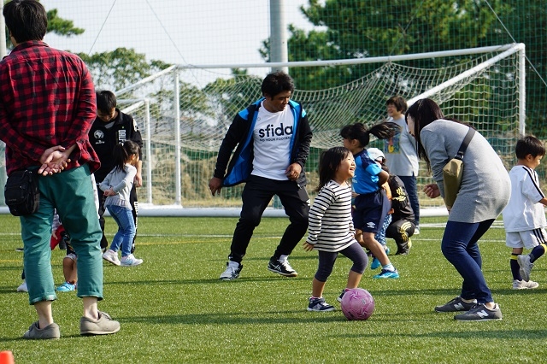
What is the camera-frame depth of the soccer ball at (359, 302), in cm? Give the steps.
Edges: (340, 303), (374, 303)
Real size across the view: about 22.1 cm
Size in pixels = 374 - 340 = 34 px
Focal length: about 1500 px
Depth = focal length * real size / size in pixels = 1500 * 22.1 / 34 = 975.0 cm
